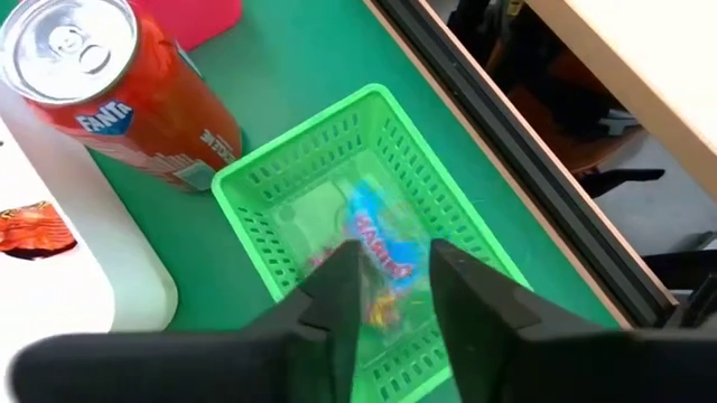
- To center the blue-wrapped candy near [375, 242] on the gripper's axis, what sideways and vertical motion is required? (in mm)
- 2 millimetres right; 52 millimetres down
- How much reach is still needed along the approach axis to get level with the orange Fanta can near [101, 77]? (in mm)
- About 51 millimetres
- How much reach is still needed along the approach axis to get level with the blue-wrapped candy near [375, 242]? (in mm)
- About 116 millimetres
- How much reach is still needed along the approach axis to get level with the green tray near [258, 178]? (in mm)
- About 110 millimetres
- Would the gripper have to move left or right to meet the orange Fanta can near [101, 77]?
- Left
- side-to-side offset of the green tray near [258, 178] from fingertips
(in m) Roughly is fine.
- 0.07 metres left
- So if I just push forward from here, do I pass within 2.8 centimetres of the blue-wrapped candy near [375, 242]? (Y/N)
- N
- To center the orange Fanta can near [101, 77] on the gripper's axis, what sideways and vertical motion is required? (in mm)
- 109 millimetres left; 52 millimetres up
